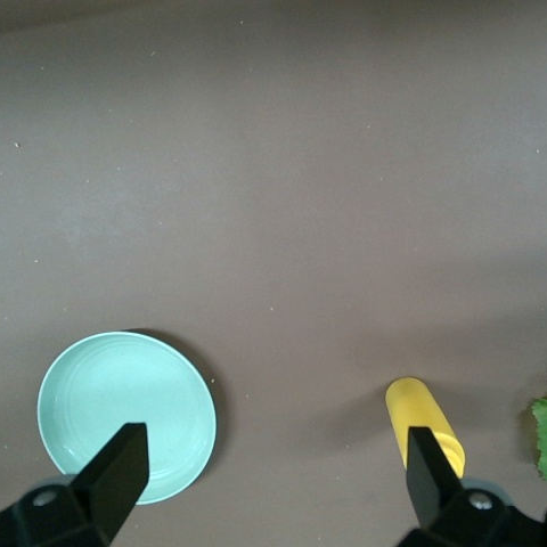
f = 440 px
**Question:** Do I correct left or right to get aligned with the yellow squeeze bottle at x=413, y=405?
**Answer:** Right

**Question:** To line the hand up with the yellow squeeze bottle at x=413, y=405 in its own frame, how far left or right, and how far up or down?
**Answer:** 11 centimetres to the right, 9 centimetres down

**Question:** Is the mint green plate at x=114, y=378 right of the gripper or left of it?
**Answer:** Left

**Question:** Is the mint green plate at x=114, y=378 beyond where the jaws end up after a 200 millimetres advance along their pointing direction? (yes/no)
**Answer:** Yes

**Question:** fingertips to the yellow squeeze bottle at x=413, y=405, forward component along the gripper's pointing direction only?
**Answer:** 23 centimetres

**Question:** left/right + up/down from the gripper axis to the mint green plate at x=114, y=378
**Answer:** 20 centimetres to the left, 9 centimetres down

